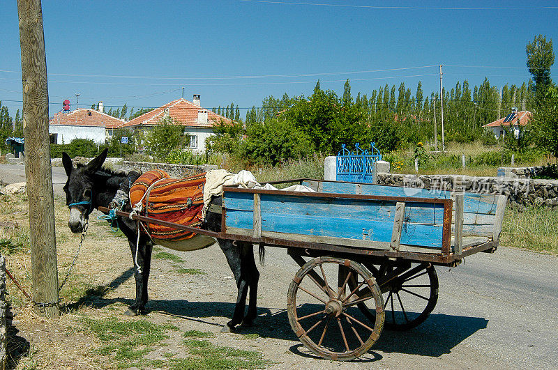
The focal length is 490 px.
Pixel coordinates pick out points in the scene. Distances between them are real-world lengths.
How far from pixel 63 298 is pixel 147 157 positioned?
2995 centimetres

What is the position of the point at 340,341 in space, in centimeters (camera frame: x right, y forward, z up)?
(68, 540, -173)

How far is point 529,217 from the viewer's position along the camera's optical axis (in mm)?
11766

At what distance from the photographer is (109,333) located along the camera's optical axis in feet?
17.6

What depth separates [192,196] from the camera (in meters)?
5.79

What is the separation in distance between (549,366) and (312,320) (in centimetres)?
266

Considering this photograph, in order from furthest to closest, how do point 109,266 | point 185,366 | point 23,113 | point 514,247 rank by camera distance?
point 514,247, point 109,266, point 23,113, point 185,366

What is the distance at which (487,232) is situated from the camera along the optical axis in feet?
17.2

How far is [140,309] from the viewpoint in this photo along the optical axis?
20.2ft

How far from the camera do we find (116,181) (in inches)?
255

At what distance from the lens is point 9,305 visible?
18.6ft

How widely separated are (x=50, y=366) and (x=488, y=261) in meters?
8.20

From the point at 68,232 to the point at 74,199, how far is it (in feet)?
22.2

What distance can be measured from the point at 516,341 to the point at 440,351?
94 cm

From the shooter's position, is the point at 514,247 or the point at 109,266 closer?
the point at 109,266

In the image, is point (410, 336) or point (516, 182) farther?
point (516, 182)

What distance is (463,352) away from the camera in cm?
505

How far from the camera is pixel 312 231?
4828 mm

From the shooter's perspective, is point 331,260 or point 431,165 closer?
point 331,260

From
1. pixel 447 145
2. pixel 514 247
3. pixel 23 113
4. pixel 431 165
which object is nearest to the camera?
pixel 23 113

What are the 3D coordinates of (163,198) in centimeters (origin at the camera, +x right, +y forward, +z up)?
(-141, 596, -17)

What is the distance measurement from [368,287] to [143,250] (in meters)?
3.05

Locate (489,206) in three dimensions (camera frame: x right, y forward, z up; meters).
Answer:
(2.26, 5.24, -0.23)
